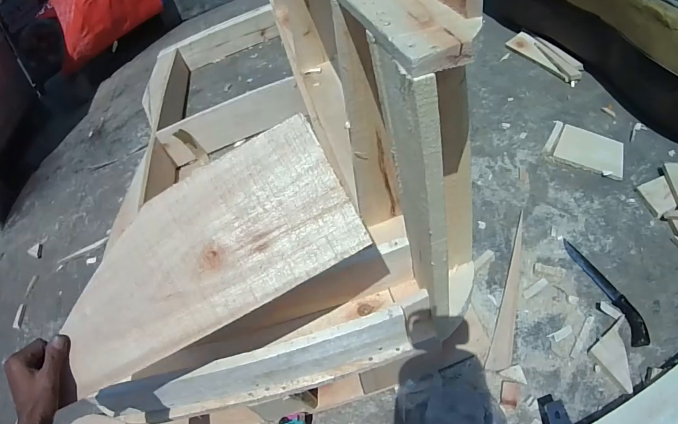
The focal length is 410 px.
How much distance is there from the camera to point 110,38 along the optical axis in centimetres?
213.3

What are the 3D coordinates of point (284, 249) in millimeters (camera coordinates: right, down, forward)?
(-54, 37, 403)

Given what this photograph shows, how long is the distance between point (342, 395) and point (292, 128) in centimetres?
50.3

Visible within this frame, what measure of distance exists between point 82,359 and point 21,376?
0.085 meters

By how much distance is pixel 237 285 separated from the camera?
0.403 metres

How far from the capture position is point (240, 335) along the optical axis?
64.0 cm

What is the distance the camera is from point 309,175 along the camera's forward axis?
1.311 feet

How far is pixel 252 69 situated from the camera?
166.0cm

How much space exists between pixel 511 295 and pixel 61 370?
759mm

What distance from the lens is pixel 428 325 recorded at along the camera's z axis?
0.592 meters

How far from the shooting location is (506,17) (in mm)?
1394

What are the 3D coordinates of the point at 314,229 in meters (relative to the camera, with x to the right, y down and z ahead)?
(-0.024, 0.017, 0.404)

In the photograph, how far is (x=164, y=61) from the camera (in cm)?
162.0

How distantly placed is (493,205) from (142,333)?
2.553ft

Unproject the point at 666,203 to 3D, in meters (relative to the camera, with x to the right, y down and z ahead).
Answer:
(0.785, -0.013, 0.749)

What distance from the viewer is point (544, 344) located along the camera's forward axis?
2.190 feet
